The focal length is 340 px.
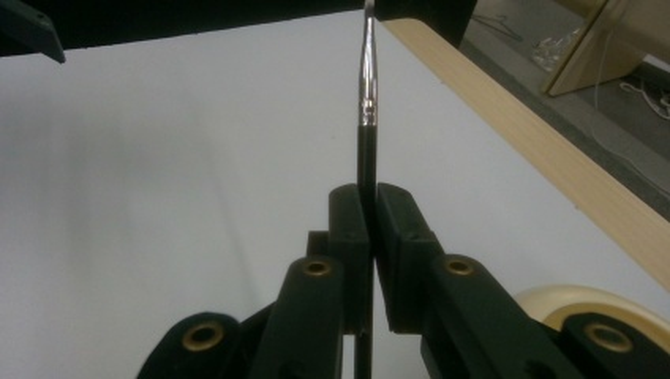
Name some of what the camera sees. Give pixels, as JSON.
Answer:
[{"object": "silver metal ferrule", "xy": [367, 119]}]

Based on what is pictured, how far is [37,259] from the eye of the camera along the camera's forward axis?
0.235 meters

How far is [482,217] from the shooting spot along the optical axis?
0.288 meters

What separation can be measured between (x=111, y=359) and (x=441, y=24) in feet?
4.740

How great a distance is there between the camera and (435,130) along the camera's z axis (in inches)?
13.92

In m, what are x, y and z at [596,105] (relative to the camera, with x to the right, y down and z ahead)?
(1.262, -0.407, 1.640)

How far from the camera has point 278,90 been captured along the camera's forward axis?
0.375 meters

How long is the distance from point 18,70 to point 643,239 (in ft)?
2.089

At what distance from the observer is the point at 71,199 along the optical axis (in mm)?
268

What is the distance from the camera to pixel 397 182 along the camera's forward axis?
30.5 centimetres

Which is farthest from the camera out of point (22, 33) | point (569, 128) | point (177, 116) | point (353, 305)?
point (569, 128)

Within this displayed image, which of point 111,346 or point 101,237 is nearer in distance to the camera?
point 111,346

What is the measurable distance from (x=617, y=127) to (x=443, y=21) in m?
0.971

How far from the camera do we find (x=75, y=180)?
279 mm

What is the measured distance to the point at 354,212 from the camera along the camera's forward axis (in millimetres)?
81

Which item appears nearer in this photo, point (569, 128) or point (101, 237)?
point (101, 237)

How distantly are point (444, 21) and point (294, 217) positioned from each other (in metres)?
1.305

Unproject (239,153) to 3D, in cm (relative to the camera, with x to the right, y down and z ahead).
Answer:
(-8.6, -3.2, 31.2)
